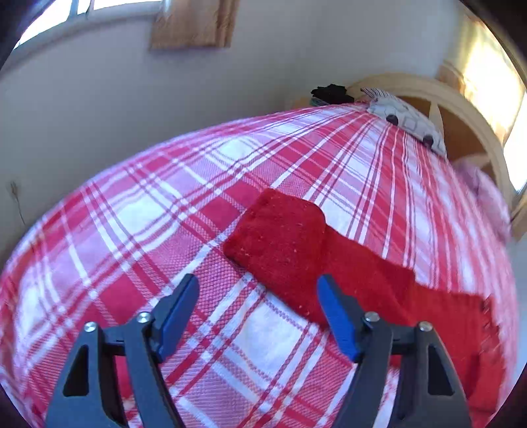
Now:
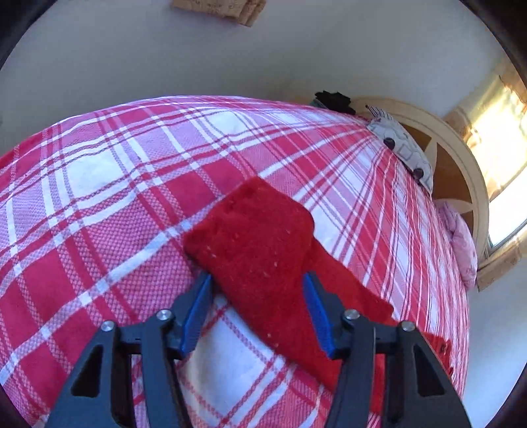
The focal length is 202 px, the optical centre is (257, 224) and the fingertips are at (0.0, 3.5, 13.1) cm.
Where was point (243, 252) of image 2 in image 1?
[269, 248]
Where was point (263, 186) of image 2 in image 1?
[275, 195]
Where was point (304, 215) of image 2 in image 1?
[314, 211]
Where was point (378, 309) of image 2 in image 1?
[402, 276]
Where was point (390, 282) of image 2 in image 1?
[411, 251]
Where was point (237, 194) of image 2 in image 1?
[256, 206]
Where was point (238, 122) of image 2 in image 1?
[245, 146]
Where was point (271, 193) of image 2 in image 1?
[283, 200]
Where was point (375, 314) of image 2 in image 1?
[398, 281]
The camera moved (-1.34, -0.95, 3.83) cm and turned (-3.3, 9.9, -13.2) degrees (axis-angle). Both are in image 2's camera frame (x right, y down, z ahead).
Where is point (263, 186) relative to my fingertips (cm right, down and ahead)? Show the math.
Match in image 1: (275, 195)
Lens distortion: small
Corrected for the turn = (275, 195) rotated by (3.3, -9.9, 13.2) degrees = (248, 184)
Parallax in x = 248 − 263 = -15 px
Pixels from centre = 248 − 257 = -9 px
Depth = (focal length × move right − pixels from centre × move ahead) ÷ parallax = (202 × (-1.34) − (-9) × 3.83) ÷ (-15) = (-270.68 − (-34.47)) ÷ (-15) = -236.21 ÷ (-15) = 15.7 cm
Right of the camera = (x − centre x) × depth ÷ focal length = (263 − 257) × 15.7 ÷ 202 = 0.5 cm
Down from the camera = (y − centre y) × depth ÷ focal length = (186 − 224) × 15.7 ÷ 202 = -3.0 cm
From the fingertips = (right, down, depth) − fingertips = (0.5, -3.0, 15.7) − (0.0, 3.5, 13.1) = (0.5, -6.5, 2.6) cm
Between the fingers? no
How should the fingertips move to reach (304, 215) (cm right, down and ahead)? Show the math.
Match in image 1: (314, 211)
Lens distortion: small
Corrected for the turn = (314, 211) rotated by (3.3, -9.9, 13.2) degrees = (281, 209)
Parallax in x = 281 − 304 = -23 px
Pixels from centre = 281 − 257 = 24 px
Depth = (focal length × move right − pixels from centre × move ahead) ÷ parallax = (202 × (-1.34) − 24 × 3.83) ÷ (-23) = (-270.68 − 91.92) ÷ (-23) = -362.6 ÷ (-23) = 15.8 cm
Right of the camera = (x − centre x) × depth ÷ focal length = (304 − 257) × 15.8 ÷ 202 = 3.7 cm
Down from the camera = (y − centre y) × depth ÷ focal length = (215 − 224) × 15.8 ÷ 202 = -0.7 cm
From the fingertips = (right, down, depth) − fingertips = (3.7, -0.7, 15.8) − (0.0, 3.5, 13.1) = (3.7, -4.2, 2.7) cm
Between the fingers? no
